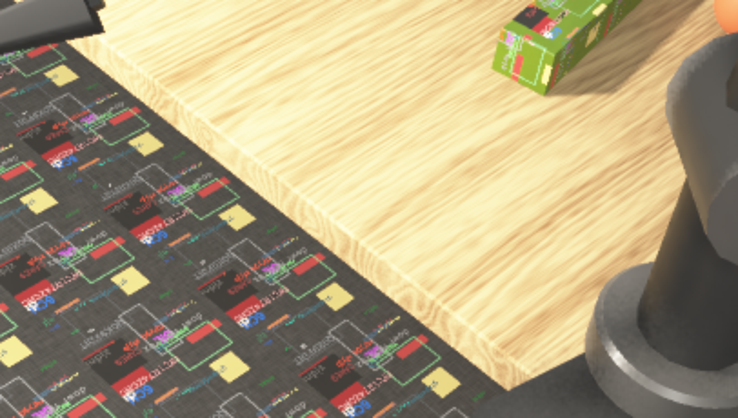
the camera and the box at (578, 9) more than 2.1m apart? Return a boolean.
false
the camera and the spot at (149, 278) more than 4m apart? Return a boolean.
false
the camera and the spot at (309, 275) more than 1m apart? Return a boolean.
true
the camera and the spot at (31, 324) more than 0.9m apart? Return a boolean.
true
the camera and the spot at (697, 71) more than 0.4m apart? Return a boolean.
true
